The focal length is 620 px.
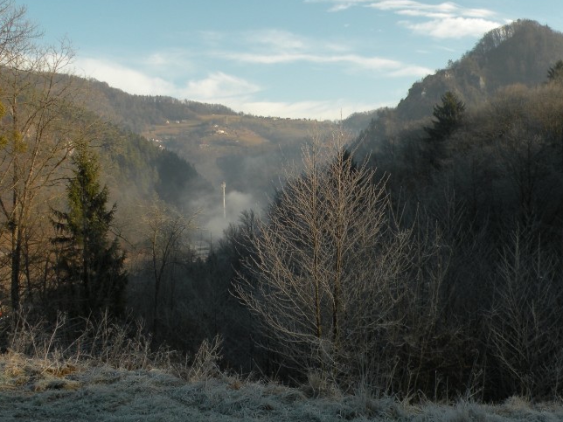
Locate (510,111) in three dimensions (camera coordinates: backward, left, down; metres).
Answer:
(-52.33, -19.18, -8.32)

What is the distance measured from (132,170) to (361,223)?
58.5 m

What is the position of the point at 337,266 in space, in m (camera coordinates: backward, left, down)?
(-14.31, -1.29, 1.29)

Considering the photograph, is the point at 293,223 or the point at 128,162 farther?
the point at 128,162

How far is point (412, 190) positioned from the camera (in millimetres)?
46467

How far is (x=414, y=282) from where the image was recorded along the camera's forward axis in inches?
854

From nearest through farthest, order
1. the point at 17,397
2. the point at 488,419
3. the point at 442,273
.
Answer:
the point at 488,419 → the point at 17,397 → the point at 442,273

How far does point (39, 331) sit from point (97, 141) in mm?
15770

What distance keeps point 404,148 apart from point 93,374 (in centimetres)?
5669

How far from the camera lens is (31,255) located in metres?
30.6

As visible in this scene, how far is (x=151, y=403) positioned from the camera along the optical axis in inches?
282

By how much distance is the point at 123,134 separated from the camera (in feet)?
105

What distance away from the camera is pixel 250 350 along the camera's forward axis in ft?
106

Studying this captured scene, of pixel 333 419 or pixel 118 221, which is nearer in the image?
pixel 333 419

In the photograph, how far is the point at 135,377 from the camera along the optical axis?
27.2 ft

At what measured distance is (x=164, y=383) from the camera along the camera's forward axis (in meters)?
8.28

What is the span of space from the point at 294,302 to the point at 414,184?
119 ft

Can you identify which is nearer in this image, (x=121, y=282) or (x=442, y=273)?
(x=442, y=273)

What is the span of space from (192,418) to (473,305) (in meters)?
20.3

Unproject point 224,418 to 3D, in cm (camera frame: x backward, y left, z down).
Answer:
(-664, 61, 222)

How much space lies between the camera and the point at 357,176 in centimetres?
1484

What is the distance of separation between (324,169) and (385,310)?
4347mm

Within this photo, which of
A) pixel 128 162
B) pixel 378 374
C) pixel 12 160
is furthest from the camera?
pixel 128 162
